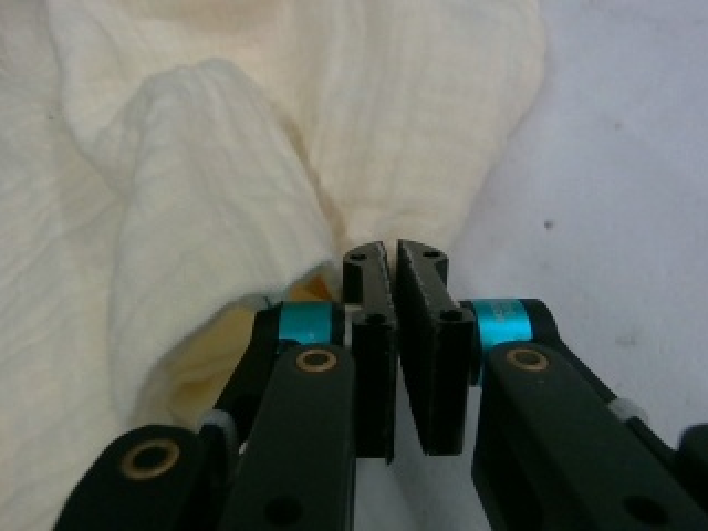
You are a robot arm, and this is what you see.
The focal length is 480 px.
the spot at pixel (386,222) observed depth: 112 millimetres
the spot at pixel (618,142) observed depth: 124 millimetres
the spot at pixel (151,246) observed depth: 97 millimetres
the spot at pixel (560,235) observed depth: 116 millimetres
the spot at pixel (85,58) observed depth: 162 millimetres
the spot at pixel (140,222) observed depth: 100 millimetres
